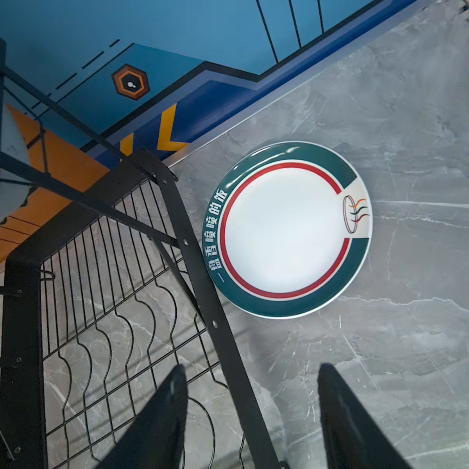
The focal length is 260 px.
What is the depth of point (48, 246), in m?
0.420
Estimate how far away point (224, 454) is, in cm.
27.0
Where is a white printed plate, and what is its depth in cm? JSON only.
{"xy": [286, 231], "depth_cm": 31.5}
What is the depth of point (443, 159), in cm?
27.8
